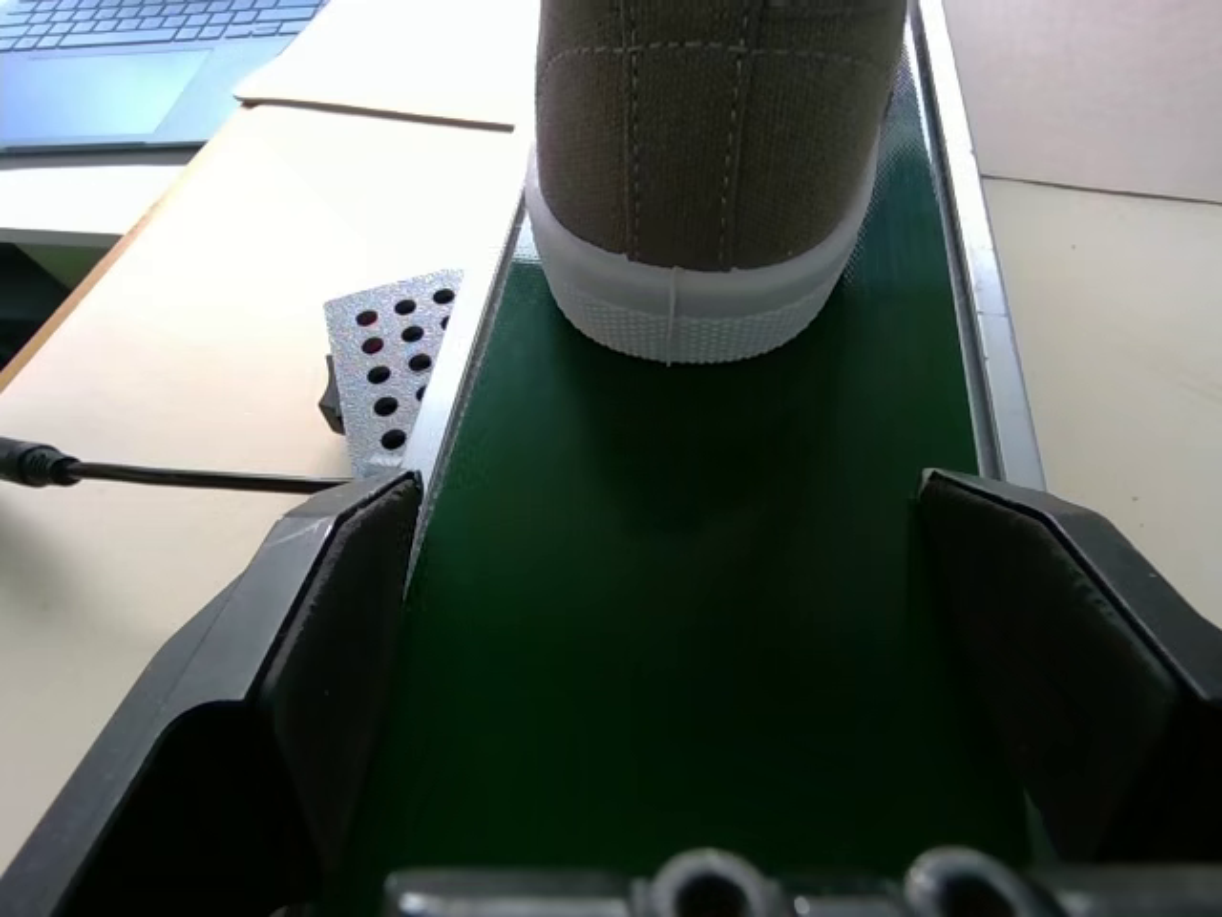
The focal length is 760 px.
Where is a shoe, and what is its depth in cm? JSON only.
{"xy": [701, 180], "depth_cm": 9.3}
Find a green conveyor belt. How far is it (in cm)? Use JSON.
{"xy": [676, 648], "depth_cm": 9.3}
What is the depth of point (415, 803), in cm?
8.2
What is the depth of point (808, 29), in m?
0.081
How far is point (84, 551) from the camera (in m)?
0.157
